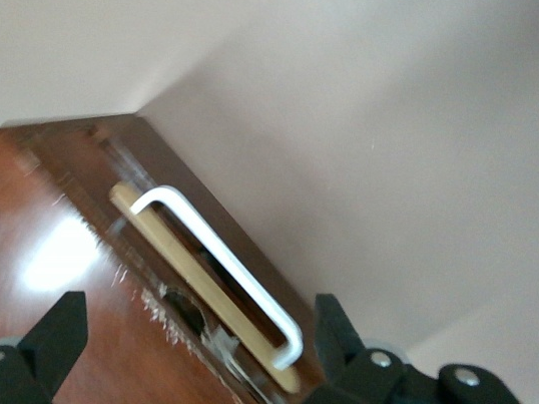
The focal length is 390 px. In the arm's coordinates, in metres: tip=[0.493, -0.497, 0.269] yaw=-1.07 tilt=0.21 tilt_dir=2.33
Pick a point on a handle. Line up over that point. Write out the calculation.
Handle: at (221, 259)
Spot straight below the gripper: (266, 188)
Offset right in the image ~ -0.017 m
Offset up in the image ~ -0.023 m
Image right, in the arm's axes = (cos(yaw), sin(yaw)) = (cos(-1.07), sin(-1.07)) = (0.480, -0.877)
Image up, in the arm's axes = (-sin(yaw), cos(yaw)) = (0.877, 0.480)
Move = offset right * image right + offset up * image up = -0.017 * (0.480, -0.877) + (-0.023) * (0.877, 0.480) = (-0.028, 0.004) m
Goal = tip + move = (0.493, -0.497) + (-0.028, 0.004) = (0.465, -0.493) m
Distance to move = sqrt((-0.028)**2 + 0.004**2) = 0.028 m
Lined up before moving (within 0.02 m)? 0.028 >= 0.02, so no
